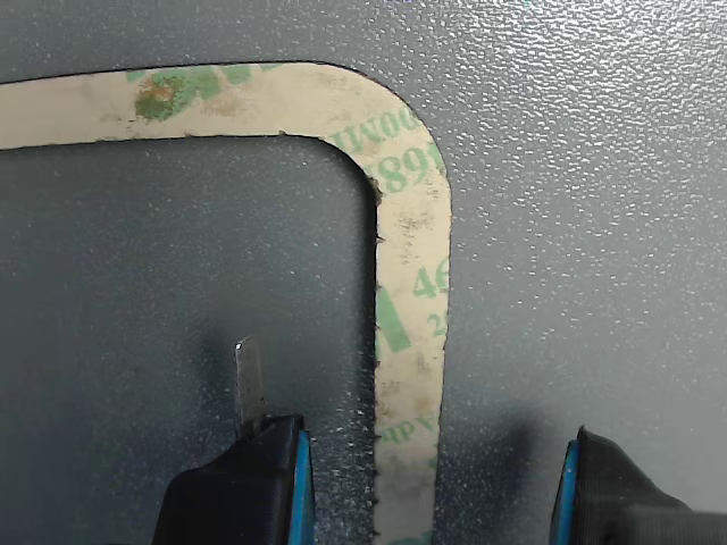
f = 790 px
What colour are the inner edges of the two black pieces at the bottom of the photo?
The inner edges are blue.

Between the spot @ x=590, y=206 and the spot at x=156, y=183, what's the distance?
As the crow flies, the spot @ x=590, y=206 to the spot at x=156, y=183 is 6.5 cm.

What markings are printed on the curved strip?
Green letters and numbers

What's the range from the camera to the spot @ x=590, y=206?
Relative to the camera, the spot @ x=590, y=206 sits at a depth of 11.5 cm.

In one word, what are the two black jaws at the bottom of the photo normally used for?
Gripping

